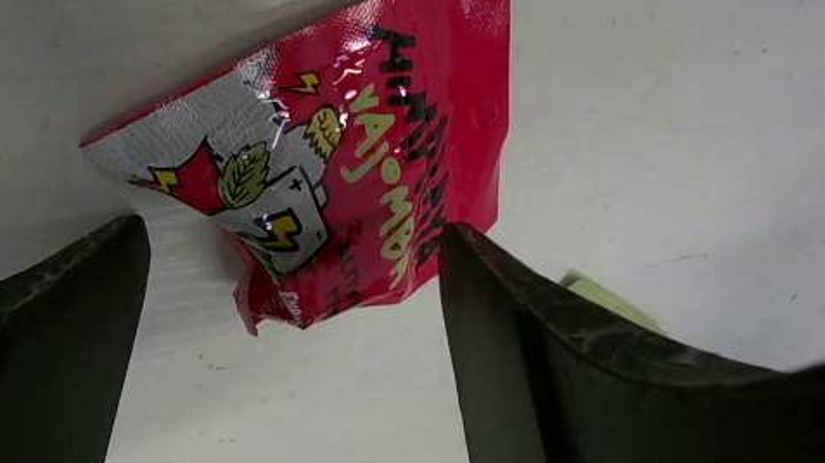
Operator: How far should I advance the hand so its fingertips are level with the red packet located at [332, 147]? In millimeters, please. Return JSON.
Robot: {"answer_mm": 9}
Operator: Would the tool's pointing direction hit within 10 mm of the red packet located at [332, 147]? Return JSON.
Robot: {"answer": false}
